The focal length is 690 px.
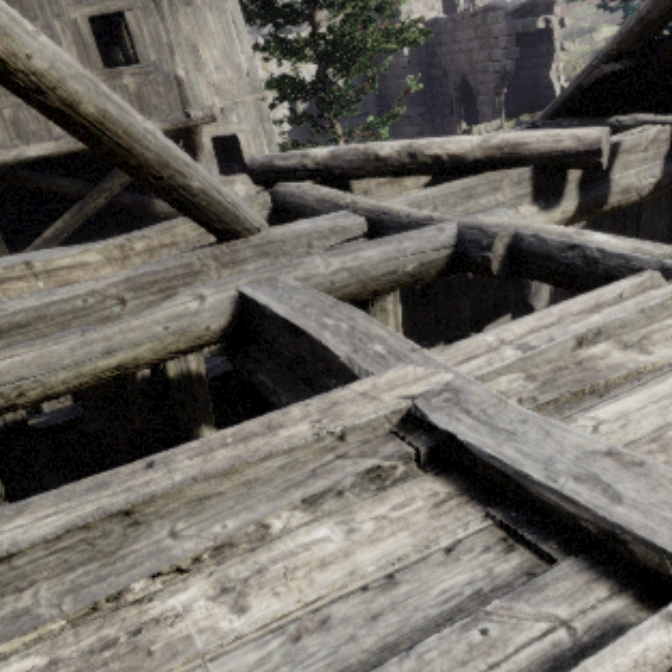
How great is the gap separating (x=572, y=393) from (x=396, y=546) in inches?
51.0

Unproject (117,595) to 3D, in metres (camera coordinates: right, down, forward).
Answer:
(-0.80, 0.95, 2.42)

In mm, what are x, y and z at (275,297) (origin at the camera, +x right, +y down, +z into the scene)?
(-422, -244, 4943)

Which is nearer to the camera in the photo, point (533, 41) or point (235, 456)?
point (235, 456)

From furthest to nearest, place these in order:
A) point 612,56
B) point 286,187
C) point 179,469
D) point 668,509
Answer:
point 612,56 > point 286,187 > point 179,469 > point 668,509

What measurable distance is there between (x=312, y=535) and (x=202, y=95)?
16.1 meters

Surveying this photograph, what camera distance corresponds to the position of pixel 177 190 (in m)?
6.22

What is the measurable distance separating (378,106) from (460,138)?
2801 centimetres

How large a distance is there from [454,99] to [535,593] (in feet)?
105

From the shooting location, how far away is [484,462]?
2721 mm

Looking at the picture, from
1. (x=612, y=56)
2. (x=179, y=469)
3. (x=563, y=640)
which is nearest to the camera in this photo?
(x=563, y=640)

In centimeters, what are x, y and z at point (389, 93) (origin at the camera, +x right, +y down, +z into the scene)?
(261, -1136, 3441)

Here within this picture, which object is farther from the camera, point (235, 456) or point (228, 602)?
point (235, 456)

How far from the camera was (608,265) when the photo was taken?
465 centimetres

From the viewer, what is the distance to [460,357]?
3615 mm

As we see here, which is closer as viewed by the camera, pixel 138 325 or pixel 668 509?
pixel 668 509

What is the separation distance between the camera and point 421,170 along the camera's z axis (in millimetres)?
8922

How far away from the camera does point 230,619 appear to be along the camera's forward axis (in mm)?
2262

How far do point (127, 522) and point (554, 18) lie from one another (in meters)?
31.4

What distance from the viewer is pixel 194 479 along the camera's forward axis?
283cm

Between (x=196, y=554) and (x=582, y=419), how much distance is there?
5.95 ft

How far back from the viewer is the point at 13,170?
14241mm

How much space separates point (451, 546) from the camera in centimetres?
245
